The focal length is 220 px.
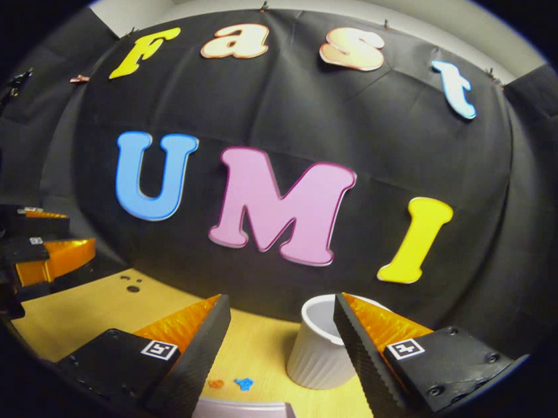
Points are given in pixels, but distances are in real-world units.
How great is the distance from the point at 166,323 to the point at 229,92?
68.3 centimetres

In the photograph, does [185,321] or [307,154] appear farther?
[307,154]

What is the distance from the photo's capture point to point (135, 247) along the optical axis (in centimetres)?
71.0

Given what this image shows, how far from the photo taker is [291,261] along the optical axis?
63.0 centimetres

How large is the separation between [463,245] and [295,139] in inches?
28.65

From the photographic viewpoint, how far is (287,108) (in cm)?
54.9

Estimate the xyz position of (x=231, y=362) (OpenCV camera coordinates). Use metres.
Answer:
(-0.131, 0.469, 0.420)

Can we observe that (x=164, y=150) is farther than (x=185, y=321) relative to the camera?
Yes

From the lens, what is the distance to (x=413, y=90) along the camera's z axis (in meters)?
0.497

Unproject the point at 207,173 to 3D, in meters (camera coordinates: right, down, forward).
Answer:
(-0.217, -0.122, 0.614)

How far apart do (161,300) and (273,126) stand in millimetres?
785

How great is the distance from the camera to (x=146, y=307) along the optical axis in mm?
561

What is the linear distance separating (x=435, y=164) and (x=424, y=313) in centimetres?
65.3

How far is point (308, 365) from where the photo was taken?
341 millimetres

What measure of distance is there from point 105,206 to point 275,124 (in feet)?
2.583

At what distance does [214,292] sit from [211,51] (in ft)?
3.281

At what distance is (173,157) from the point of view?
1.982 ft

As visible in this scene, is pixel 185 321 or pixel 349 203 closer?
pixel 185 321

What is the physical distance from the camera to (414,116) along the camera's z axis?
0.512 meters

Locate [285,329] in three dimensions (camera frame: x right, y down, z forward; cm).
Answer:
(2.1, 48.1, 63.7)

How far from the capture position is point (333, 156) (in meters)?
0.562
